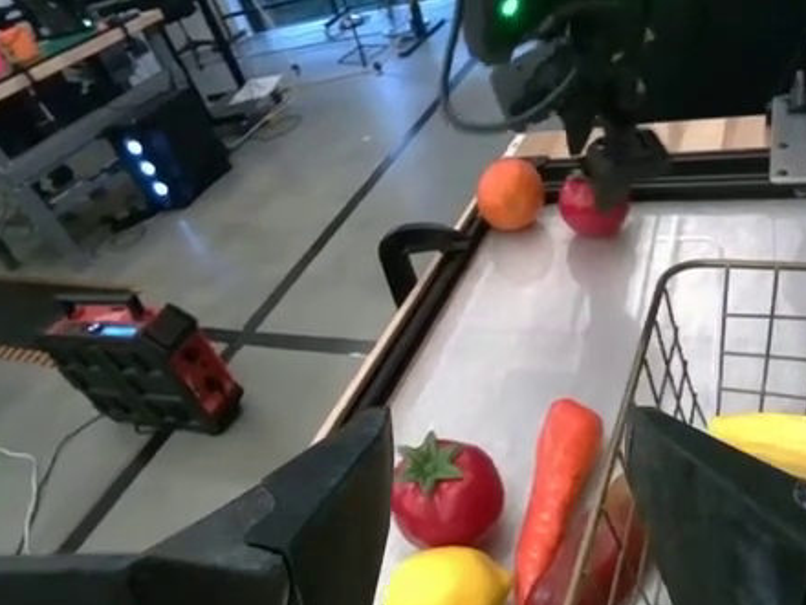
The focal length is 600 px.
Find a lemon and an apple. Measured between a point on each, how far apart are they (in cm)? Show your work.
Lemon: at (446, 593), depth ≈ 31.1 cm
Apple: at (598, 224), depth ≈ 56.9 cm
Offset across the image ≈ 28.0 cm
Depth offset = 56.9 − 31.1 = 25.8 cm
Straight-line distance = √(offset across the image² + depth offset²) = √(28.0² + 25.8²) = 38.1 cm
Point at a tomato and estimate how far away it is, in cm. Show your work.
Position in the image: (446, 483)
Edges: (446, 440), (446, 545)
Size in pixels = 545 − 440 = 105 px
True size ≈ 6.0 cm
Distance = focal length × true size ÷ size in pixels = 600 × 6.0 ÷ 105 = 34.3 cm
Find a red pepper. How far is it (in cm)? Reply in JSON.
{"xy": [544, 593], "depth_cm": 31.5}
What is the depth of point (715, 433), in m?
0.367
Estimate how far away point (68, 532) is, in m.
1.635
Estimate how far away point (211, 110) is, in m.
3.979
